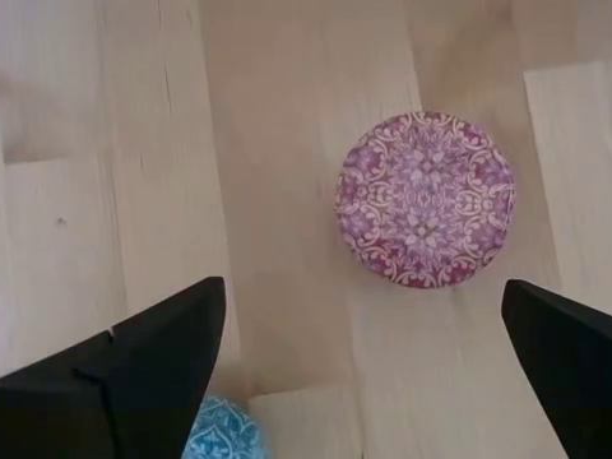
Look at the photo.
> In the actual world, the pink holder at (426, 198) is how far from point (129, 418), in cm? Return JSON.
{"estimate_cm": 11.0}
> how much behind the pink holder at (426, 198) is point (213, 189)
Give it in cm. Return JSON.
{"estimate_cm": 4.7}
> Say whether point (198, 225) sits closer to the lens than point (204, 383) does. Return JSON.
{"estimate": false}
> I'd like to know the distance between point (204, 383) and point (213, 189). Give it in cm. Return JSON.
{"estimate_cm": 10.9}
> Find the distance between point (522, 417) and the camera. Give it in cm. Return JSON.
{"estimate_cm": 17.3}
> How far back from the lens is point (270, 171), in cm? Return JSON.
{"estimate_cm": 18.7}
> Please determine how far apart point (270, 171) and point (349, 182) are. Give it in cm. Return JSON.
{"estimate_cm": 5.1}
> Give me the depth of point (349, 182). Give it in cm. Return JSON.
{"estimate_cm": 14.9}
